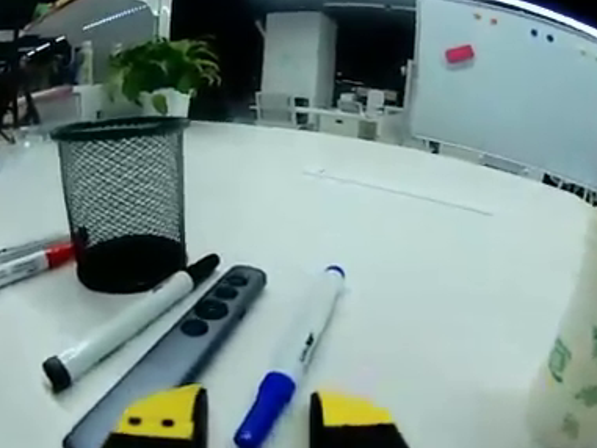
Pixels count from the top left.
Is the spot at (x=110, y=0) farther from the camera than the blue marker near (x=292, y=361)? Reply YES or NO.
YES.
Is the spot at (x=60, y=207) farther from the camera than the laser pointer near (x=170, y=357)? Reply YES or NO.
YES.
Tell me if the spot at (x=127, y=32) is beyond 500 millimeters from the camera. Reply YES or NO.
YES.
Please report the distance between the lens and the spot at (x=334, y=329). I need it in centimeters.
17 centimeters.
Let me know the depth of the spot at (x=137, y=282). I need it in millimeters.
177 millimeters.
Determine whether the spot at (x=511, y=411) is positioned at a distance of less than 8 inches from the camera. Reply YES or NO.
YES.
